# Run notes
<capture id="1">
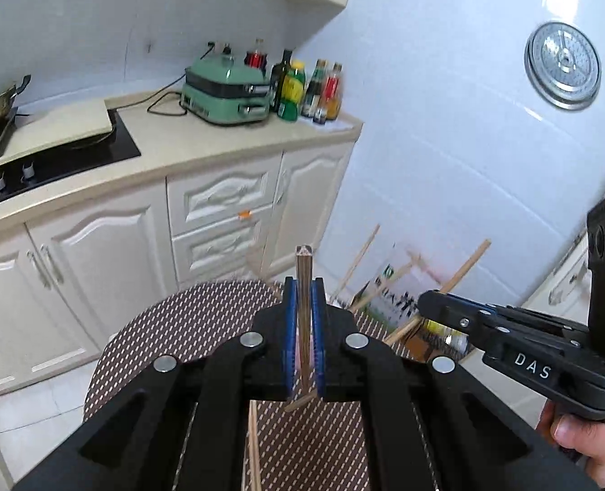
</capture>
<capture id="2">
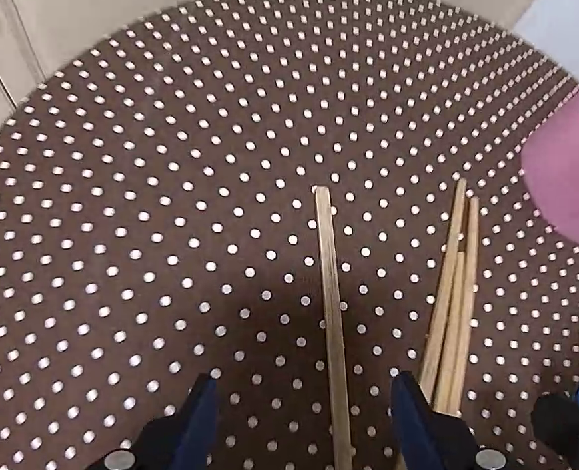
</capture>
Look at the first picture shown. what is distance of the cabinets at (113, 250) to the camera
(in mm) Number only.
639
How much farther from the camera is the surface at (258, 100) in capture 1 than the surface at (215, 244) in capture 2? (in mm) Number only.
635
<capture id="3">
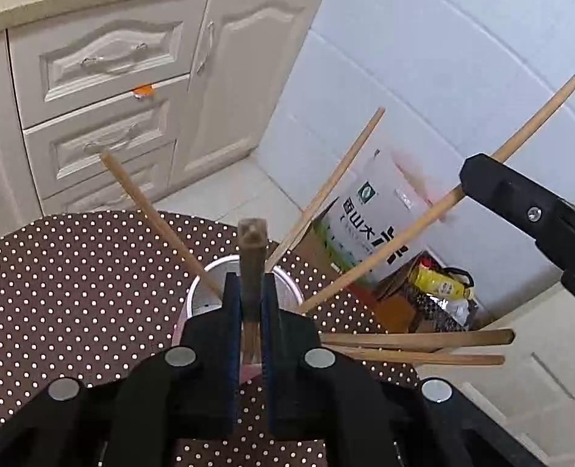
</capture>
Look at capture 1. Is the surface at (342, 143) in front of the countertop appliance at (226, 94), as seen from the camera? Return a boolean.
false
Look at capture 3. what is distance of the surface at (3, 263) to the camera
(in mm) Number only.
277
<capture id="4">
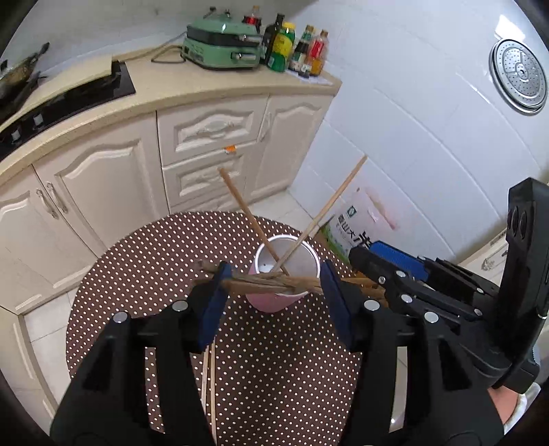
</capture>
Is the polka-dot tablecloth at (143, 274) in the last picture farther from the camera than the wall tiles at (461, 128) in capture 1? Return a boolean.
false
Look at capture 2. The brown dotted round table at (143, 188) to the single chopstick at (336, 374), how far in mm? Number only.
114
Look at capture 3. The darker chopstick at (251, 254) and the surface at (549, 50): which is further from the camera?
surface at (549, 50)
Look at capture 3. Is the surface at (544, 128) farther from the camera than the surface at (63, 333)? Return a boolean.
true
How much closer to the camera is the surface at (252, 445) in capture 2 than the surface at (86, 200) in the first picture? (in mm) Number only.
358
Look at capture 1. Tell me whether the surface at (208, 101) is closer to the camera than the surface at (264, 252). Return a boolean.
true
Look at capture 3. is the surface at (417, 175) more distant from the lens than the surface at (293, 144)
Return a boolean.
false
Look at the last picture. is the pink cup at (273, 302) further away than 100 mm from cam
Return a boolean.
true
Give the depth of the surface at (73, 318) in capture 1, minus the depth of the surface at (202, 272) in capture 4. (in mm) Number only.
346
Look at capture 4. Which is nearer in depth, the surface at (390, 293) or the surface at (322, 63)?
surface at (390, 293)
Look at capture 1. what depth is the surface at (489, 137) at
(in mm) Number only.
730
